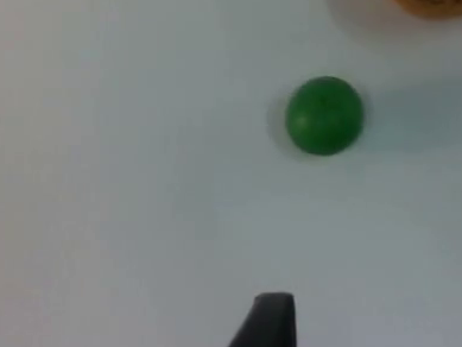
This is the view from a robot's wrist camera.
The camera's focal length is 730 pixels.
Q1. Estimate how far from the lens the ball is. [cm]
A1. 38.0 centimetres

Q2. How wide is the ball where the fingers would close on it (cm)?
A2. 4.2 centimetres

